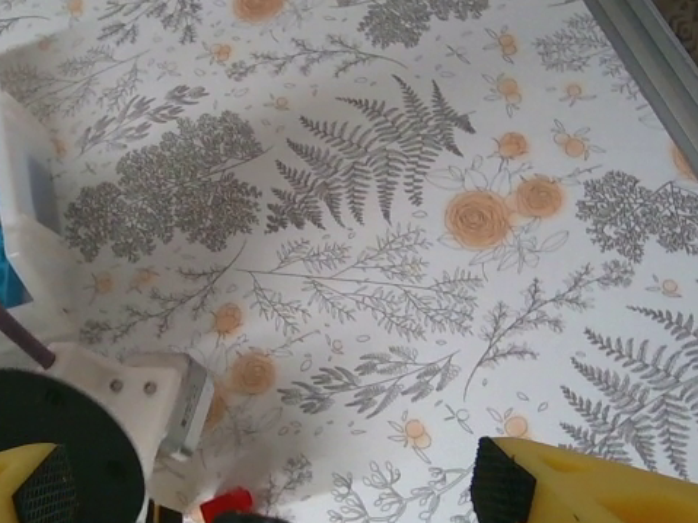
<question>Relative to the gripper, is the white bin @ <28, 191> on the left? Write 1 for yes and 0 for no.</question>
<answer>1</answer>
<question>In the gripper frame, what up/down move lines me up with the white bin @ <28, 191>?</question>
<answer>down by 0.050 m</answer>
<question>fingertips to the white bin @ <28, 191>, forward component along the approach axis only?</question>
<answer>0.282 m</answer>
